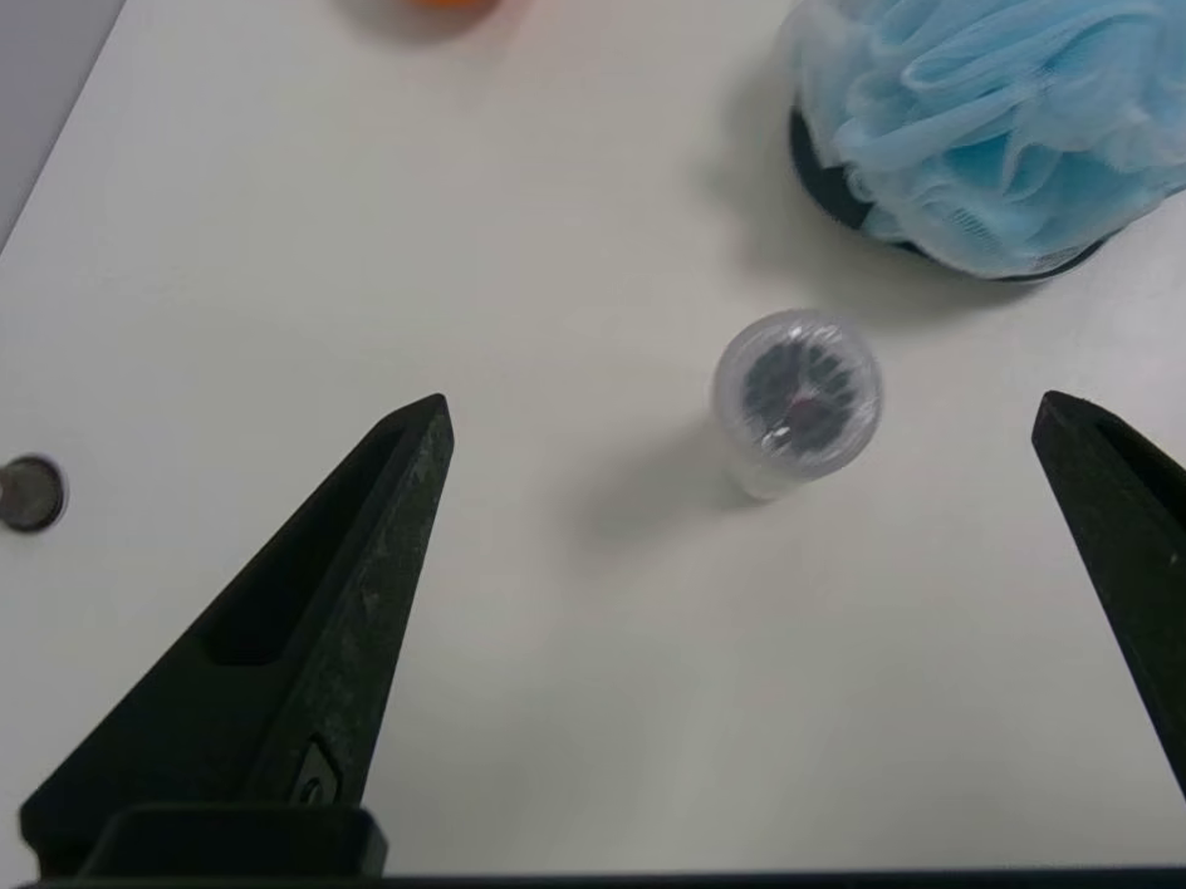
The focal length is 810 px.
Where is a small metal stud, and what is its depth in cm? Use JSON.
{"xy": [10, 495], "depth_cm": 34.6}
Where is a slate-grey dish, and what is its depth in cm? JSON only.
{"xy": [832, 199], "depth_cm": 32.3}
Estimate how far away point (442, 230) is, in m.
0.358
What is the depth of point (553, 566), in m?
0.340
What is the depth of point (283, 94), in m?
0.373
